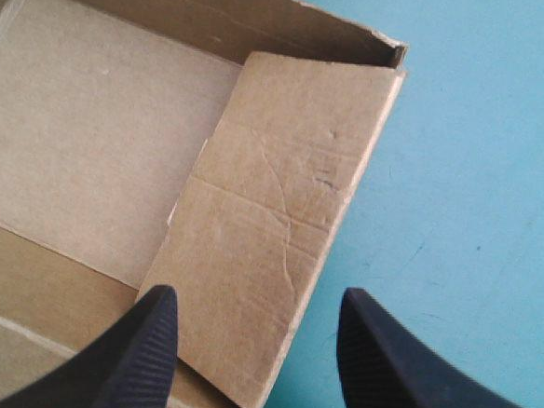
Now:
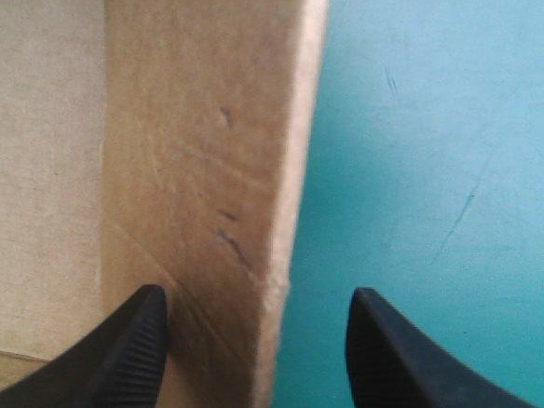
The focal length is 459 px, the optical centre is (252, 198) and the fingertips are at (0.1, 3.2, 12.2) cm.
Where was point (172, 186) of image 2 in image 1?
[278, 161]
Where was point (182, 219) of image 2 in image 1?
[282, 176]
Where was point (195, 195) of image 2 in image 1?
[298, 164]
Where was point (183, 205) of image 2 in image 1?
[286, 169]
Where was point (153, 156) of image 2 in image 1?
[262, 148]
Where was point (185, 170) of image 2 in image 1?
[293, 154]
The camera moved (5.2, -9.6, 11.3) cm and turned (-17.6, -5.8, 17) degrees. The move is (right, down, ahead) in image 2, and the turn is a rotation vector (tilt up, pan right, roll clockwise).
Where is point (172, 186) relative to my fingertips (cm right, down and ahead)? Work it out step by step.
Match in image 1: (278, 161)
Lens distortion: small
Corrected for the turn = (278, 161) rotated by (17.6, 5.8, -17) degrees = (293, -3)
Parallax in y = -3 - 186 = -189 px
Pixels from centre = -3 - 198 = -201 px
Depth = (focal length × move down - pixels from centre × move ahead) / parallax = (459 × (-9.6) - (-201) × 11.3) / (-189) = (-4406.4 - (-2271.3)) / (-189) = -2135.1 / (-189) = 11.3 cm
Right of the camera = (x - centre x) × depth / focal length = (172 - 252) × 11.3 / 459 = -2.0 cm
Down from the camera = (y - centre y) × depth / focal length = (186 - 198) × 11.3 / 459 = -0.3 cm
Offset = (right, down, depth) - fingertips = (-2.0, -0.3, 11.3) - (0.1, 3.2, 12.2) = (-2.1, -3.5, -0.9) cm
Between the fingers? no
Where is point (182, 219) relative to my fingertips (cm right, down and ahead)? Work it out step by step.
Match in image 1: (282, 176)
Lens distortion: small
Corrected for the turn = (282, 176) rotated by (17.6, 5.8, -17) degrees = (302, 13)
Parallax in y = 13 - 219 = -206 px
Pixels from centre = 13 - 198 = -185 px
Depth = (focal length × move down - pixels from centre × move ahead) / parallax = (459 × (-9.6) - (-185) × 11.3) / (-206) = (-4406.4 - (-2090.5)) / (-206) = -2315.9 / (-206) = 11.2 cm
Right of the camera = (x - centre x) × depth / focal length = (182 - 252) × 11.2 / 459 = -1.7 cm
Down from the camera = (y - centre y) × depth / focal length = (219 - 198) × 11.2 / 459 = 0.5 cm
Offset = (right, down, depth) - fingertips = (-1.7, 0.5, 11.2) - (0.1, 3.2, 12.2) = (-1.8, -2.7, -1.0) cm
Between the fingers? no
